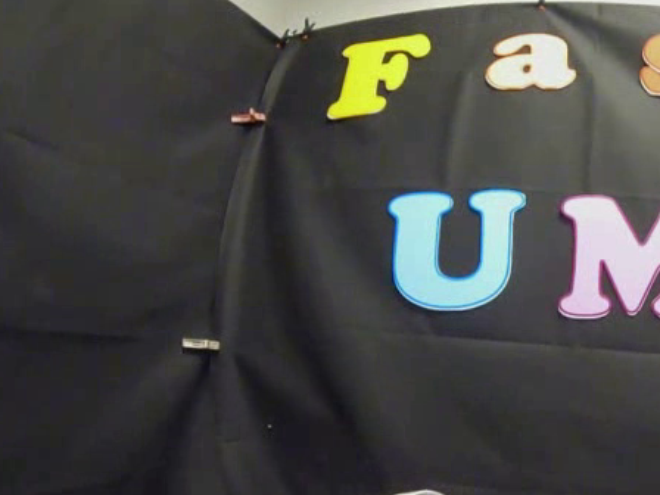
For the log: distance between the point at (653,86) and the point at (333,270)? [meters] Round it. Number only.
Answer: 0.98
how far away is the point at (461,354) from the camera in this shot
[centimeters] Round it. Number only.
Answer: 94
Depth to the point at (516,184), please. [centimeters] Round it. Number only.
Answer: 104
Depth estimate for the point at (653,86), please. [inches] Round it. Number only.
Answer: 40
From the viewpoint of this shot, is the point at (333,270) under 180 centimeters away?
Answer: Yes
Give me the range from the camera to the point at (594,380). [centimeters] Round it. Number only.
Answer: 80
